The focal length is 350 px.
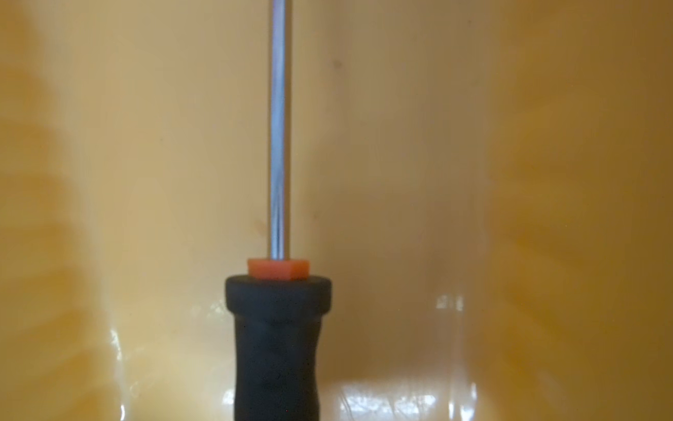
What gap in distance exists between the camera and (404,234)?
4.21 inches

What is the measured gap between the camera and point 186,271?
11.1cm

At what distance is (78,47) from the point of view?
105mm

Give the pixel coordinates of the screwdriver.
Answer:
(277, 358)

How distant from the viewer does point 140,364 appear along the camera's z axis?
0.117 metres

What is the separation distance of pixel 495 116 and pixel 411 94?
0.84 inches

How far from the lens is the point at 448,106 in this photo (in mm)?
102

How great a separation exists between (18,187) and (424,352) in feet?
0.440

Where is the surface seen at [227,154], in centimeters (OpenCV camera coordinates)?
(-3.5, -1.6, 10.7)

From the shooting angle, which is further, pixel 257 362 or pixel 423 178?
pixel 423 178

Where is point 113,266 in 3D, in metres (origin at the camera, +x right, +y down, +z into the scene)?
(-0.080, 0.019, 0.111)

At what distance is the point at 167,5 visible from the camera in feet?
0.338

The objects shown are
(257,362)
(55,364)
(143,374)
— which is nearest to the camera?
(257,362)

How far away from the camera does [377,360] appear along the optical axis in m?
0.113

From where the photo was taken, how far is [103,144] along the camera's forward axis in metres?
0.107

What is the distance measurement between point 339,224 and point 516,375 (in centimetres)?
6.3

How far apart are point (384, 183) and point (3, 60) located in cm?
11.7

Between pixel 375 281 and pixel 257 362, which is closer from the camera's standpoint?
pixel 257 362
